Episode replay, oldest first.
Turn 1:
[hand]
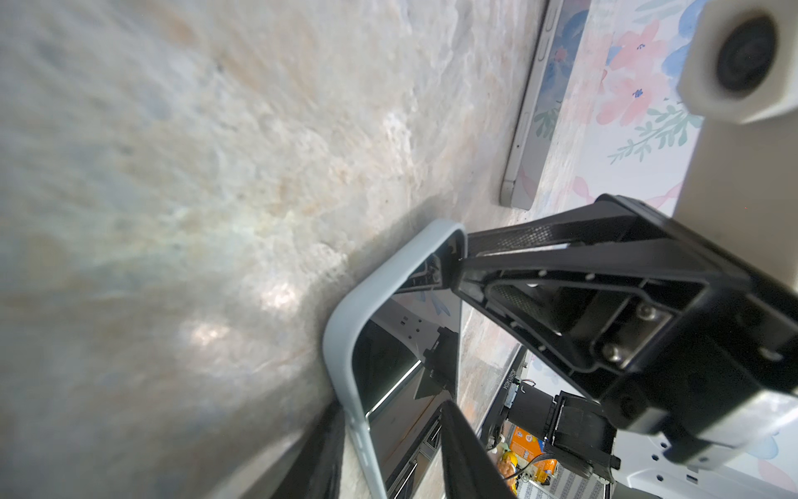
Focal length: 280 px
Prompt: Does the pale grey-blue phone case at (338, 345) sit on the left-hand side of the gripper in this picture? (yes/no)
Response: yes

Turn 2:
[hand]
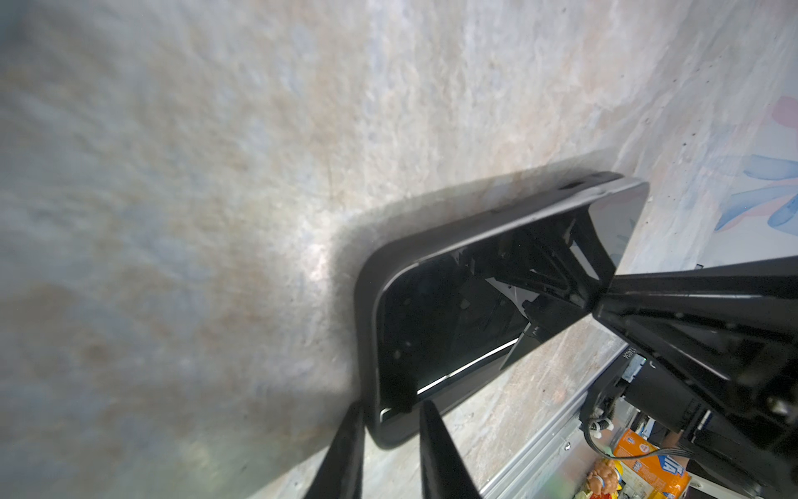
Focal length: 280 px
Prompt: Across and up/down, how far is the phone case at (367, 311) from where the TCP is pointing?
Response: Relative to where the gripper currently aims, the phone case at (367, 311) lies 1 cm to the left and 5 cm up.

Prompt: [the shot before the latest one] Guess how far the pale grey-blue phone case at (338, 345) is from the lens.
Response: Seen from the camera, the pale grey-blue phone case at (338, 345) lies at a depth of 8 cm.

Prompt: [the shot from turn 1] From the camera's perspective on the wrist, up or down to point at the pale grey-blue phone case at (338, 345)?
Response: As shown by the wrist cam, the gripper reaches the pale grey-blue phone case at (338, 345) in aim by moving up.

